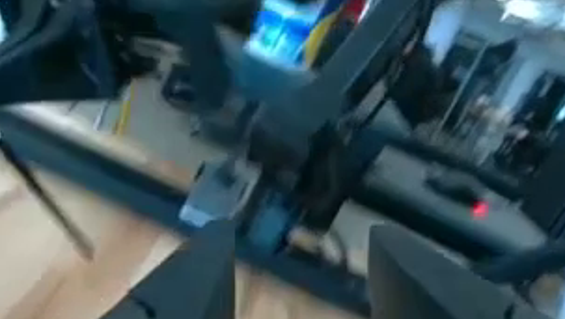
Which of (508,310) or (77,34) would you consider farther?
(77,34)

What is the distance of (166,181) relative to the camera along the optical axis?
2.084ft

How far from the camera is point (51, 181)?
547 millimetres

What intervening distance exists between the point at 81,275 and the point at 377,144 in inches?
22.09

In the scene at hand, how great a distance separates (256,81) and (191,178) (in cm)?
19.3

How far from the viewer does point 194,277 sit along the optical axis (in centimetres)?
8.1

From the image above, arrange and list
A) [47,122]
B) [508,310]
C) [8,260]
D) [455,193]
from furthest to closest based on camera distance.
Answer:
[455,193] > [47,122] > [8,260] > [508,310]

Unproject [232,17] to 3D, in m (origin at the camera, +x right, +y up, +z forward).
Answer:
(-0.034, 0.095, 0.400)

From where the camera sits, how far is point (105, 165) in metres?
0.602

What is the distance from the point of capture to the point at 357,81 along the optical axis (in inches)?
22.31

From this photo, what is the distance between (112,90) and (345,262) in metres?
0.396

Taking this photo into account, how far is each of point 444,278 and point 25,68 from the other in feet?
0.894

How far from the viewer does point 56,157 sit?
0.571 metres

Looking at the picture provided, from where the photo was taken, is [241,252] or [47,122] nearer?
[241,252]

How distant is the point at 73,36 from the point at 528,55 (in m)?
4.703

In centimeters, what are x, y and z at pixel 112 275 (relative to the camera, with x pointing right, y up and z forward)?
(-13.1, -8.9, 46.0)

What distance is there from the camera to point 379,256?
97 millimetres

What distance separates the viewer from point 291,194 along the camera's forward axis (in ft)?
1.867

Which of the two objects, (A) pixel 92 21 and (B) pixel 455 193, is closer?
(A) pixel 92 21

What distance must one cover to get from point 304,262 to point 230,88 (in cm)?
32.8

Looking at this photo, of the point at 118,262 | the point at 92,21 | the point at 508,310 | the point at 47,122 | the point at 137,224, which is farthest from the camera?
the point at 47,122

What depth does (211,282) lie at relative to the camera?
0.260ft

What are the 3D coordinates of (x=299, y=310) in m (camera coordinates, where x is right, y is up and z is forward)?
(0.014, -0.136, 0.551)
